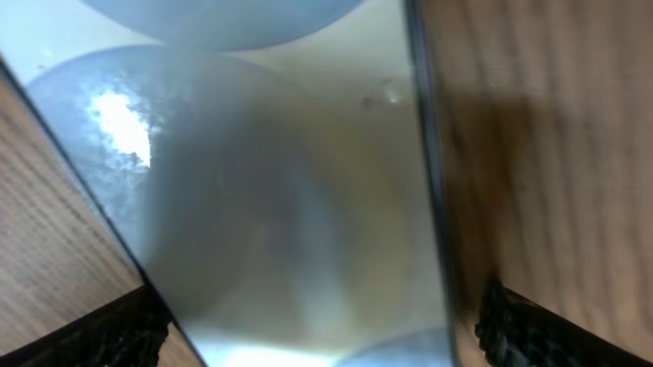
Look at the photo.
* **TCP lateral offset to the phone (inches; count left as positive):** 0.8
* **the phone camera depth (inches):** 2.9
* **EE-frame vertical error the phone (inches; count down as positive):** -2.1
